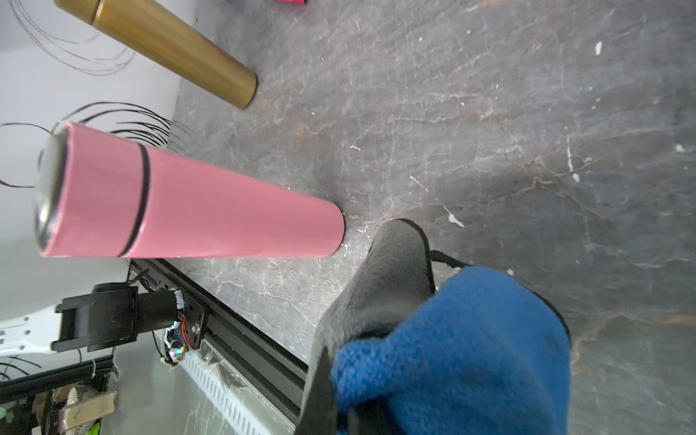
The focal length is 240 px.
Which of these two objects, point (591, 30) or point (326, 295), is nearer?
point (591, 30)

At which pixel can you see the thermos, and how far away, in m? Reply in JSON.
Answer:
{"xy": [195, 210], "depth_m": 0.146}

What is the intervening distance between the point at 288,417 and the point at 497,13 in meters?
0.45

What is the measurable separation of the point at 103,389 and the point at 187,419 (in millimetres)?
440

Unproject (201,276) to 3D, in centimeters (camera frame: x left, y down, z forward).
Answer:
(25.6, 10.2, 44.7)

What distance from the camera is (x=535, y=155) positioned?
190 millimetres

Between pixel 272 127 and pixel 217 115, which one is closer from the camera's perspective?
pixel 272 127

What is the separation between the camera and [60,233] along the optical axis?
0.349 feet

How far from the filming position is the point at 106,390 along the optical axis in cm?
62.9

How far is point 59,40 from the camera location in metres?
0.51

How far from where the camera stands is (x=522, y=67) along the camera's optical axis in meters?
0.20

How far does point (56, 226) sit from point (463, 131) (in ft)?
0.90

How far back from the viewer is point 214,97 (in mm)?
501

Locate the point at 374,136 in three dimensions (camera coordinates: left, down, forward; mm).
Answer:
(-38, -84, 275)

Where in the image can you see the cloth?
[452,339]

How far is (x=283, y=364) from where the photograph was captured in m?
0.31

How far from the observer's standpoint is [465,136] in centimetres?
22.0

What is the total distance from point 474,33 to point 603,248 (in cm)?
19.7

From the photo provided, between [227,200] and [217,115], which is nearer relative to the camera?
[227,200]
